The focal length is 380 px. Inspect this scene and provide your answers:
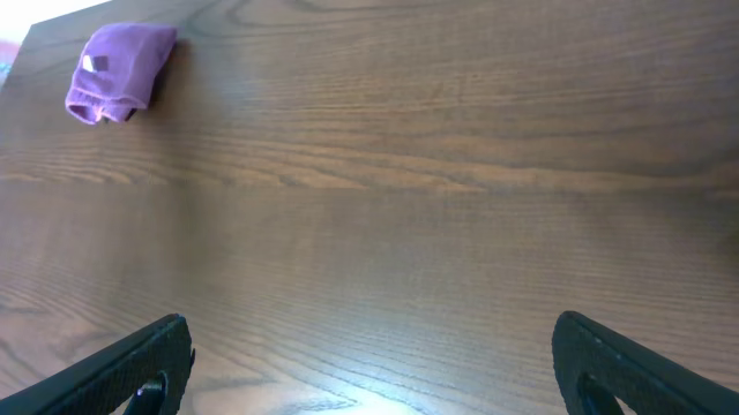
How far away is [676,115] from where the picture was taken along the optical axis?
0.262m

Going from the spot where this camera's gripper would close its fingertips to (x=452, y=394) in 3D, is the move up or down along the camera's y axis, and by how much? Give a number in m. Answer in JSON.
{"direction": "down", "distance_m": 0.102}

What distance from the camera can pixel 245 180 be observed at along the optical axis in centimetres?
40.8

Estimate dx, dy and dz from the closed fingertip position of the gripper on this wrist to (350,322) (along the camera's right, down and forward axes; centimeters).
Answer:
(-1.3, 6.3, 22.0)

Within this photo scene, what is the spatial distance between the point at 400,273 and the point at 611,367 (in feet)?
0.785

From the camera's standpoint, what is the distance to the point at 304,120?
0.399 meters

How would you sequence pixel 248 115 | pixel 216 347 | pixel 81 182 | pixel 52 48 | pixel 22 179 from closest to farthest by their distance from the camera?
pixel 216 347
pixel 248 115
pixel 81 182
pixel 22 179
pixel 52 48

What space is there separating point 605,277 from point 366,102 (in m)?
0.253

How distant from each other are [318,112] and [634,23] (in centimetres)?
28.5

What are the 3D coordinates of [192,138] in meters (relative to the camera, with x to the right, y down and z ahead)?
(-0.216, -0.083, 0.464)

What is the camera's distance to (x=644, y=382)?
0.212 ft

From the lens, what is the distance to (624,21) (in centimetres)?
29.5

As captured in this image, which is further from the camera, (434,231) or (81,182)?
(81,182)

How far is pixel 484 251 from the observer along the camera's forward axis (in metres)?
0.288

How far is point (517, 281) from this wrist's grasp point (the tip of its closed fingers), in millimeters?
211

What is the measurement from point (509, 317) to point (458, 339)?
40 mm

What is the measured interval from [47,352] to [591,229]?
60.8cm

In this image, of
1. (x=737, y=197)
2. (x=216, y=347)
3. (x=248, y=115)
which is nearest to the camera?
(x=737, y=197)

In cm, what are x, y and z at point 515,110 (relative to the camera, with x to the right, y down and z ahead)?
(12.4, -8.0, 31.0)

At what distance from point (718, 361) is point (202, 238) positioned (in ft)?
1.424

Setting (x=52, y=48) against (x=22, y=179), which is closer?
(x=22, y=179)

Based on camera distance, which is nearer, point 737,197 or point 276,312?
point 737,197

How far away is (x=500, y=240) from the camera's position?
0.286 metres

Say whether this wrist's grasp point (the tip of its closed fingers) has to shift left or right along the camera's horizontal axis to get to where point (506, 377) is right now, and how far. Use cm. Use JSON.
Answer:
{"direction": "right", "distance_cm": 9.8}

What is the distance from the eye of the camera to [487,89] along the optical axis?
32.5 cm

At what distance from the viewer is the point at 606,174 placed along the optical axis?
0.269m

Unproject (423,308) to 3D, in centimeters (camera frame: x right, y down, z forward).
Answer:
(4.5, 8.1, 29.5)
